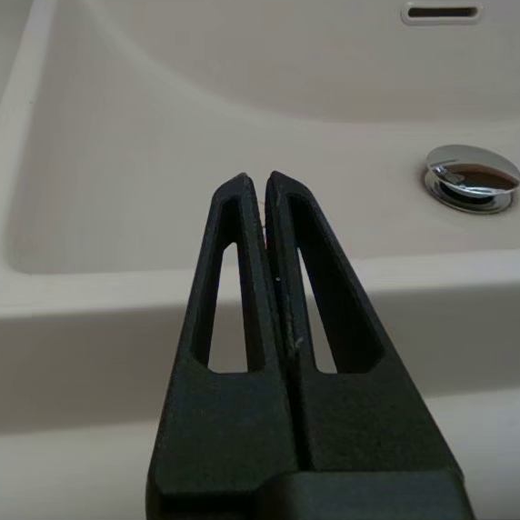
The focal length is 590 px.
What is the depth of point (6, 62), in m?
0.407
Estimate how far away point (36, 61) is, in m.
0.264
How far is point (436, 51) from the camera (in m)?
0.471
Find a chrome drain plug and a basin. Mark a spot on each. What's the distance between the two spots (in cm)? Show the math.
Chrome drain plug: at (472, 176), depth ≈ 41.6 cm
Basin: at (262, 112), depth ≈ 46.9 cm
Gap in the image plane ≈ 15.4 cm
Depth gap = 46.9 - 41.6 = 5.3 cm
Total distance = sqrt(gap in the image plane^2 + depth gap^2) = sqrt(15.4^2 + 5.3^2) = 16.3 cm
